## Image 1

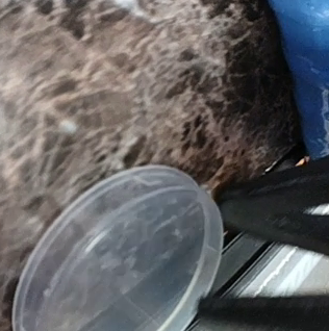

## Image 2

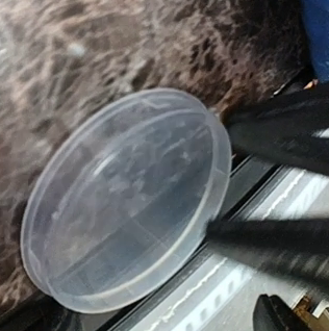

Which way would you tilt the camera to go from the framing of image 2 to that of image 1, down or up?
Up
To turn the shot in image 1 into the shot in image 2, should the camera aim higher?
No
